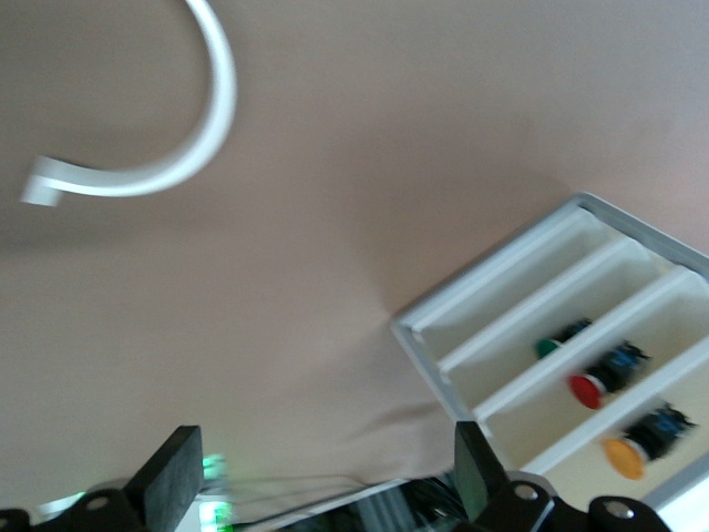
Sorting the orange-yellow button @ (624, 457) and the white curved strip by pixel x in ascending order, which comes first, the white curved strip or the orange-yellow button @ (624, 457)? the white curved strip
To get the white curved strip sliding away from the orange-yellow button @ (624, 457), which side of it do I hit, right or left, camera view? right
